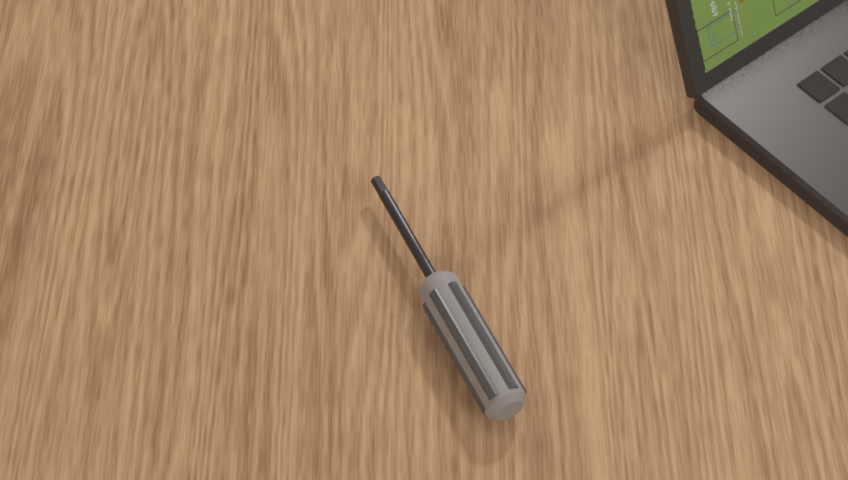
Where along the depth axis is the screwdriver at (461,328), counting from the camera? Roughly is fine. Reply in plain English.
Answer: The depth is 72 cm.
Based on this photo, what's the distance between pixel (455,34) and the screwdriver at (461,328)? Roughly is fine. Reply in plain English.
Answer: My estimate is 21 cm.
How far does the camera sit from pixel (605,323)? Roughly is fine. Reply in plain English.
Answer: Looks like 76 cm.
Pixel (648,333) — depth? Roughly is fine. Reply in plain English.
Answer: Its depth is about 75 cm.
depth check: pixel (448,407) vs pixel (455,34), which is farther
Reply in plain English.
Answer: The more distant is pixel (455,34).
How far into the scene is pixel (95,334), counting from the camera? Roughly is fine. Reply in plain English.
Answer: That's 73 cm.
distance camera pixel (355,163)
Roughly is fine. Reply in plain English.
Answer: About 81 cm.
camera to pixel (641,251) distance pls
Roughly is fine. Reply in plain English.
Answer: It's 78 cm away.
